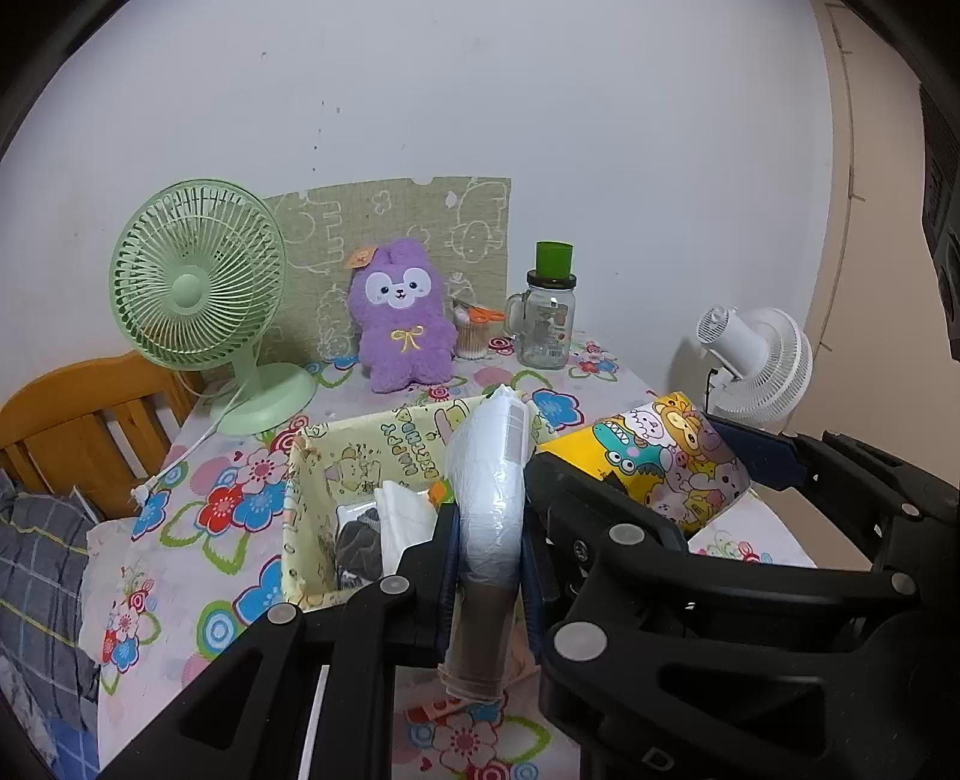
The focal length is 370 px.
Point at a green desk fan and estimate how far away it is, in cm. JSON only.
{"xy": [198, 266], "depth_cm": 25.3}
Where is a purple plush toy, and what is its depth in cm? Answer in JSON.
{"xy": [395, 299], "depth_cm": 46.4}
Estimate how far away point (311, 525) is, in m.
0.221
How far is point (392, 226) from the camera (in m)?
0.494
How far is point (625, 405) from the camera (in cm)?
47.7
